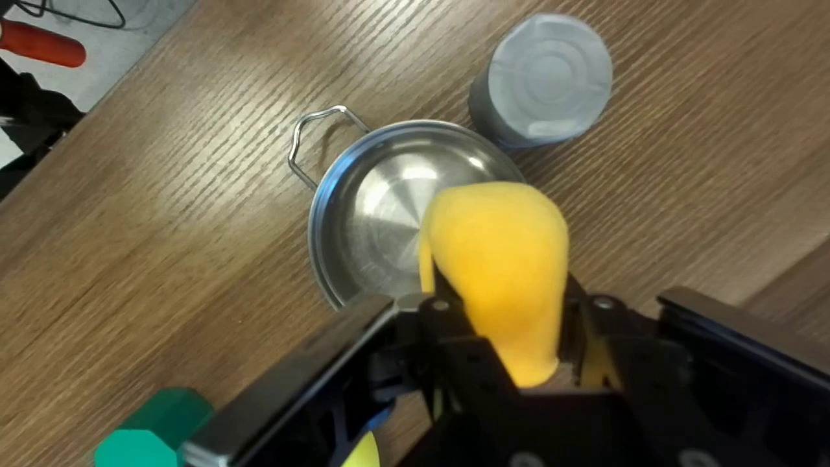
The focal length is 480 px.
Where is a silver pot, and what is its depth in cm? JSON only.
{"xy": [416, 157], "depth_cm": 22.7}
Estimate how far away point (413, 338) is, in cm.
12.1
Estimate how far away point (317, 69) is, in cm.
23.1
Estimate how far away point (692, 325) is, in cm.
11.7
